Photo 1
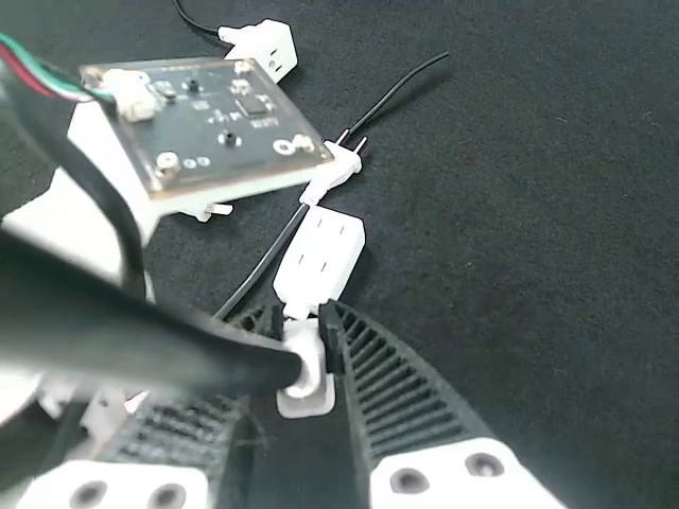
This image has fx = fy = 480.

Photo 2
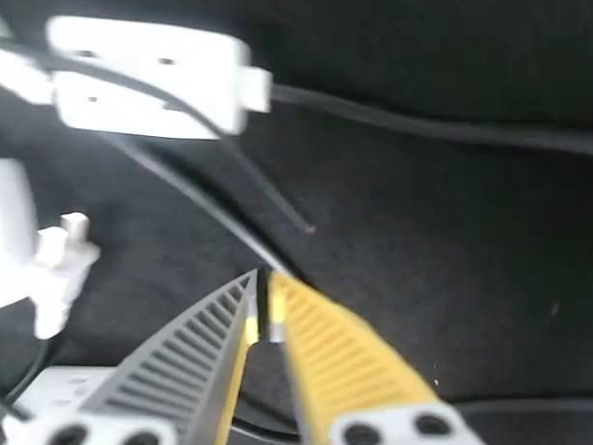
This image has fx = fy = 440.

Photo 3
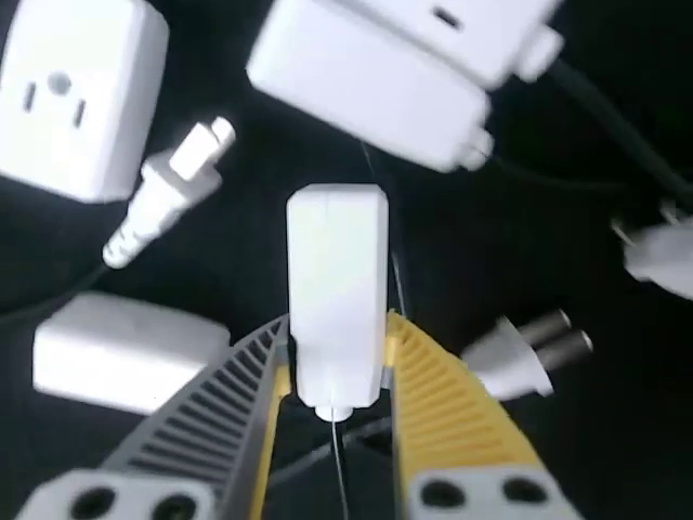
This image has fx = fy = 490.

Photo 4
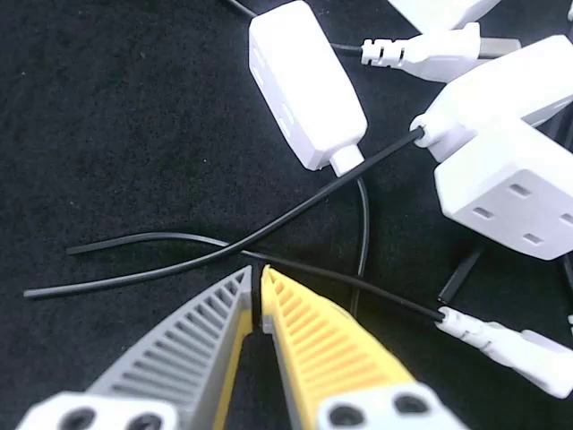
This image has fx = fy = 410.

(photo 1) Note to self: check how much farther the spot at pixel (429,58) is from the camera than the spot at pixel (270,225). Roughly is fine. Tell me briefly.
56 millimeters farther.
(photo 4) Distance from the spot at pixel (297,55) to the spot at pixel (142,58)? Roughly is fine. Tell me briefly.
It comes to 64 millimeters.
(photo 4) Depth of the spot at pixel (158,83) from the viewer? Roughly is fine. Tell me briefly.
I'd say 152 millimeters.
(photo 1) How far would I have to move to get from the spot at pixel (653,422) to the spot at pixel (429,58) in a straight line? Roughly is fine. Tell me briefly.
That's roughly 240 millimeters.
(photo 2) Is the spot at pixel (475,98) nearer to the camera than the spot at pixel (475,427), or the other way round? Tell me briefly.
The closer one is the spot at pixel (475,98).
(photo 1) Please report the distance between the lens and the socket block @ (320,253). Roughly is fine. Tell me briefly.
The camera is 228 millimeters from the socket block @ (320,253).
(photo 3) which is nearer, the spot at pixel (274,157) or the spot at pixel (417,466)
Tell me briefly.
The spot at pixel (417,466) sits closer.
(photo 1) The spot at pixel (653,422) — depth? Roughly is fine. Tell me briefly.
Depth: 197 millimeters.
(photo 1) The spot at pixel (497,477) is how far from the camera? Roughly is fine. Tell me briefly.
Around 74 millimeters.
